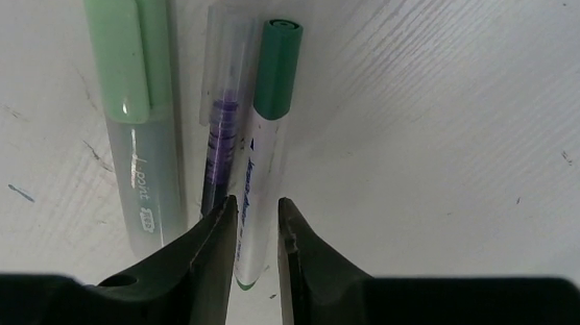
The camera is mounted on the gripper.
Across, is the green cap at pixel (281, 34) bigger than 23 millimeters? Reply YES or NO. NO.
What's the real length of the green cap at pixel (281, 34), longest dimension, in mm? Approximately 32 millimeters.
